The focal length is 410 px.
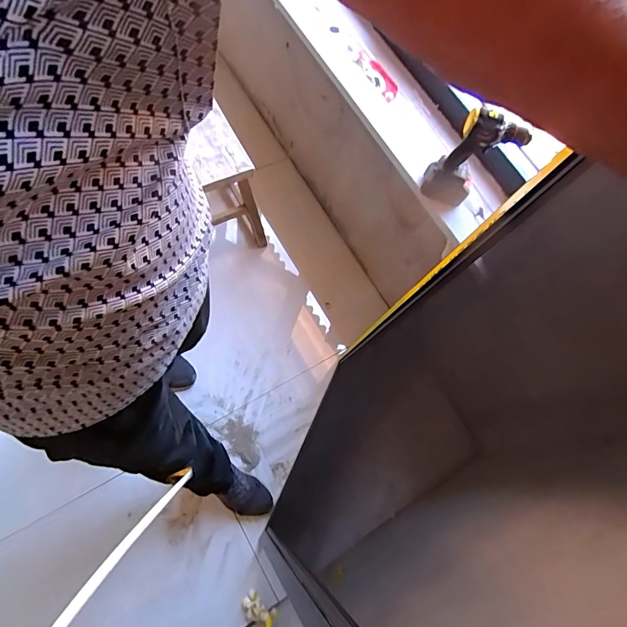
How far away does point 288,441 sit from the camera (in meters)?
1.256

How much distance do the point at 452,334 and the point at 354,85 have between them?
2.806 ft

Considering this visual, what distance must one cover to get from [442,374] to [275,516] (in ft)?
2.502

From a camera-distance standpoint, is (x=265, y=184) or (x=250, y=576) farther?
(x=265, y=184)

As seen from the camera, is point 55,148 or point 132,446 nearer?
point 55,148

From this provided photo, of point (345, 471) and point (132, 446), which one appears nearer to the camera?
point (132, 446)

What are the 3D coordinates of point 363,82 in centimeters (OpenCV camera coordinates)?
(13.8, -63.5, 113.6)

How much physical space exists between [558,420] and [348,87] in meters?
1.080

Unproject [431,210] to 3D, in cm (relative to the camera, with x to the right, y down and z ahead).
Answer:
(29.5, -25.6, 102.5)

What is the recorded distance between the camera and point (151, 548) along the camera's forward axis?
1107mm

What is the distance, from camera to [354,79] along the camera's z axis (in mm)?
1147

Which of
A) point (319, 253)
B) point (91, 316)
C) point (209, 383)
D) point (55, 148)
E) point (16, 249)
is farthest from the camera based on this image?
point (319, 253)

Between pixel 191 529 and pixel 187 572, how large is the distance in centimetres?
10.2

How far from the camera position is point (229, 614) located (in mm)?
1055

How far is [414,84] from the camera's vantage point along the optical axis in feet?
3.583

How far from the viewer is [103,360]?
1.187 feet

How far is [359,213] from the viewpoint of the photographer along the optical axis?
1354mm

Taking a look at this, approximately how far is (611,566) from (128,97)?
0.770 m

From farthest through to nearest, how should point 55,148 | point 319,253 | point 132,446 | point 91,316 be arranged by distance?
point 319,253
point 132,446
point 91,316
point 55,148

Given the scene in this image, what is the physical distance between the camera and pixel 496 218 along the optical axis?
59.7 centimetres

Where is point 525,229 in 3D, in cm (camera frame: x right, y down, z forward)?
(38.8, -15.2, 74.9)

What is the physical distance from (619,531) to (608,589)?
0.113 meters

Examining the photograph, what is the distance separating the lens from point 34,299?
262 mm
